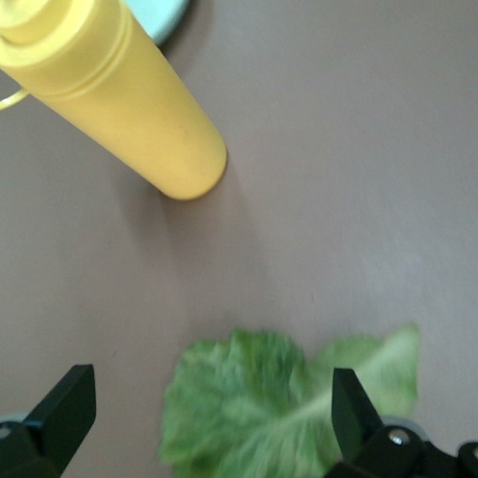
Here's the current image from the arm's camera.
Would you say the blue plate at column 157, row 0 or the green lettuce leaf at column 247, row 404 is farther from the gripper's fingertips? The blue plate
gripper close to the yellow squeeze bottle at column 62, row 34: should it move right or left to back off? Right
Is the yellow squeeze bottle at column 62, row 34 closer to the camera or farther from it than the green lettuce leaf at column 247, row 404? Closer
